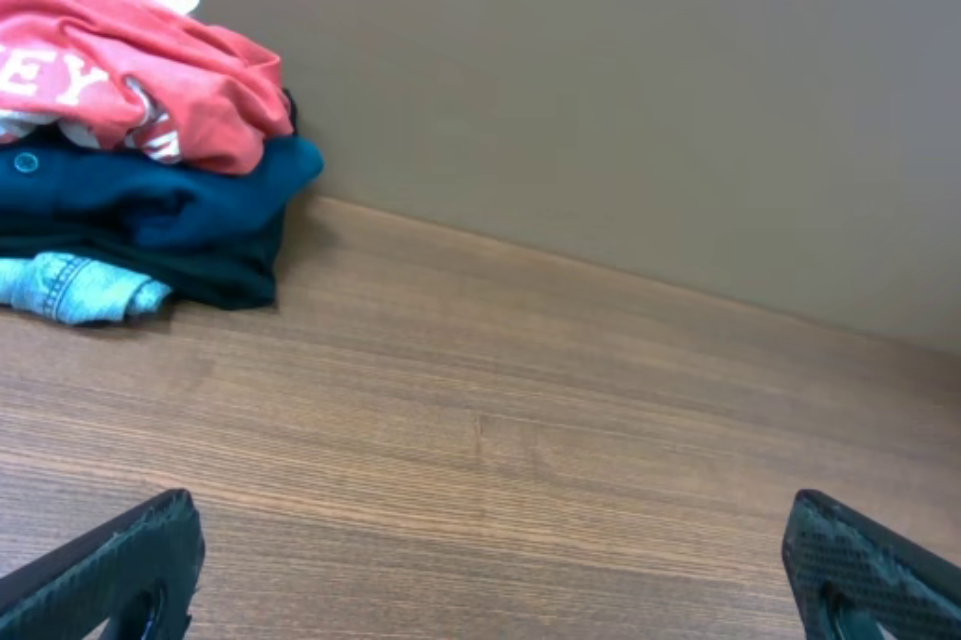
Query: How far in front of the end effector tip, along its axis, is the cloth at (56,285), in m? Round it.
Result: about 0.23 metres
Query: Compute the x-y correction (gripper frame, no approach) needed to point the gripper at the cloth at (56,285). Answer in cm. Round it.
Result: left by 25 centimetres, down by 6 centimetres
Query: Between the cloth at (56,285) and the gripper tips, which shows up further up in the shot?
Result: the cloth at (56,285)
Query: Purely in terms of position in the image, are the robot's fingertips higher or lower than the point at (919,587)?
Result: higher
